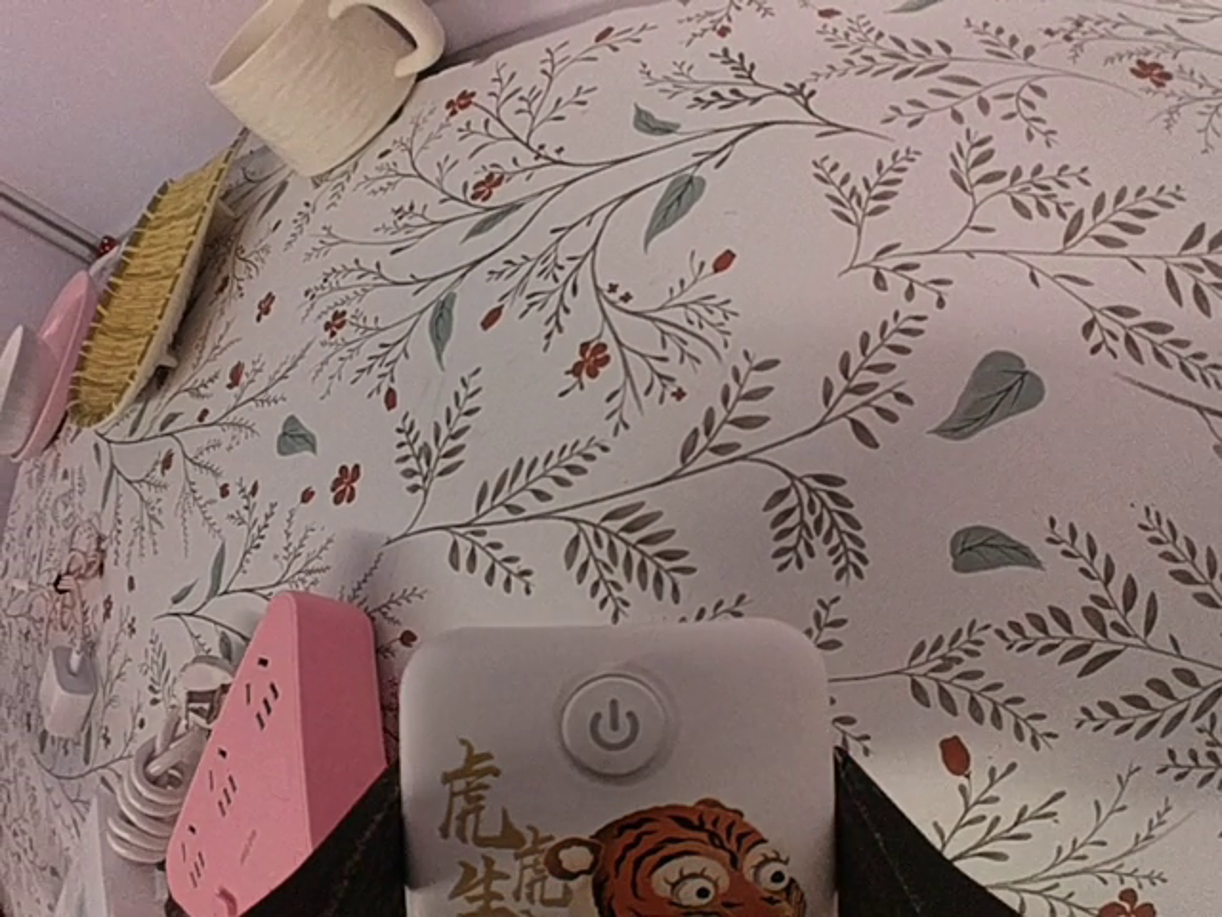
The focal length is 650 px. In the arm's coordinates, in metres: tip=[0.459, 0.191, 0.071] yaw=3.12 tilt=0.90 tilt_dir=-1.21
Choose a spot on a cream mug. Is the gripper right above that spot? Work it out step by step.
Cream mug: at (316, 75)
Where the gripper would land: (622, 788)
Offset right in the picture ≈ -0.161 m
Offset up in the picture ≈ 0.290 m
Picture right, in the arm's axes = (cos(yaw), sin(yaw)) = (cos(3.12), sin(3.12)) = (-1.000, 0.022)
Picture up, in the arm's axes = (-sin(yaw), cos(yaw)) = (-0.022, -1.000)
Move = offset right × picture right + offset up × picture up = -0.161 × (-1.000, 0.022) + 0.290 × (-0.022, -1.000) = (0.155, -0.294) m
Target = tip + move = (0.459, 0.191) + (0.155, -0.294) = (0.614, -0.103) m
Distance to move = √(0.155² + (-0.294)²) = 0.332 m
Lined up (within 0.02 m)? 0.332 ≥ 0.02, so no
